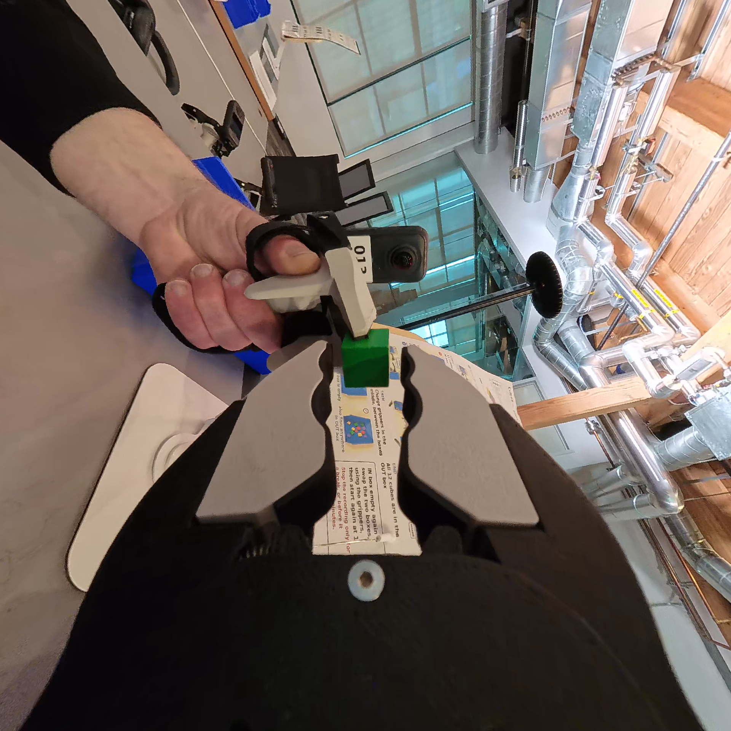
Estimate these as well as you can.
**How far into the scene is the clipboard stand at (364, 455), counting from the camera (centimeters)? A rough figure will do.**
31

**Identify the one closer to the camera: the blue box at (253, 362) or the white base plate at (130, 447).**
white base plate

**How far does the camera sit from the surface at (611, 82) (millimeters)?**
2128

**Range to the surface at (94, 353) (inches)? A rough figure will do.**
12

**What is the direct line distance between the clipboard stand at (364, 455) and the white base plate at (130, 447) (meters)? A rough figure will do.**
0.23

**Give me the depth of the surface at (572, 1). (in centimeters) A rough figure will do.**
228

